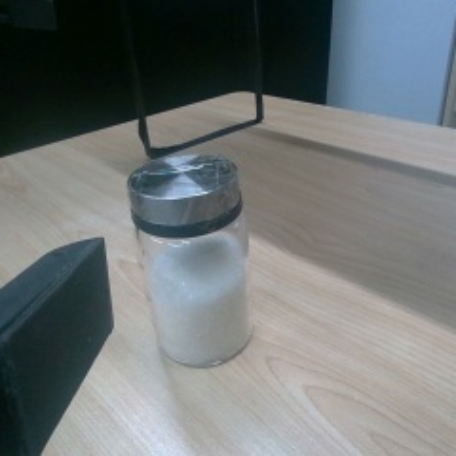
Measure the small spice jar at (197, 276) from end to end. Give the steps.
Real span ≈ 12.5 cm
Edges: (178, 157), (211, 363)
Span in the image = √((211 - 178)² + (363 - 157)²) = 209 px
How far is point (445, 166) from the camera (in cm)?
51.2
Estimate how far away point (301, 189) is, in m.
0.472
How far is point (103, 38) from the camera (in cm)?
94.1
